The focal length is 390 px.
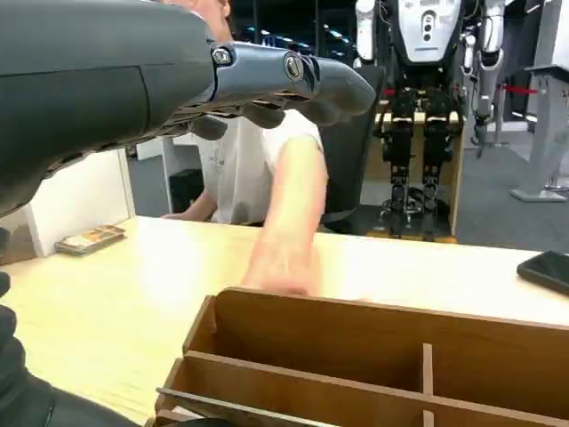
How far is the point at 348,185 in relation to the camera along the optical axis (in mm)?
948

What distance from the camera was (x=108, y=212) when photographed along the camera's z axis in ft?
2.180

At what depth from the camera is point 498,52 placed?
1.753 metres

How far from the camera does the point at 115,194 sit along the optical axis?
67.3cm

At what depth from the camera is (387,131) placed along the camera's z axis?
2.099m
